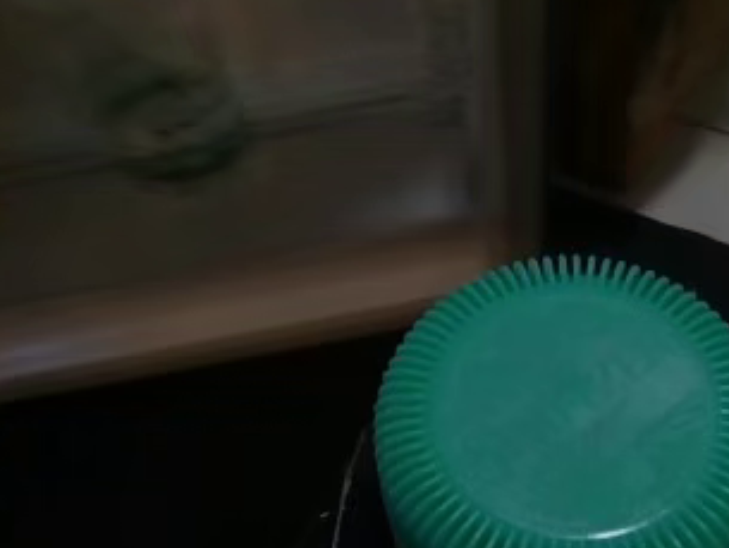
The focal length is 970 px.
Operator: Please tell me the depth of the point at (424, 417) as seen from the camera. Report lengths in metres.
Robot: 0.074 meters
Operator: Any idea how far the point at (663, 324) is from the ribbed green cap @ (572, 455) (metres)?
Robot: 0.014 meters
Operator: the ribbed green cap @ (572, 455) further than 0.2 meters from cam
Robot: no
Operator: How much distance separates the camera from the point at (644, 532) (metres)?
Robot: 0.065 meters
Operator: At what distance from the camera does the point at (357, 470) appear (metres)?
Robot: 0.084 meters
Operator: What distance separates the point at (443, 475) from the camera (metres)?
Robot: 0.071 meters
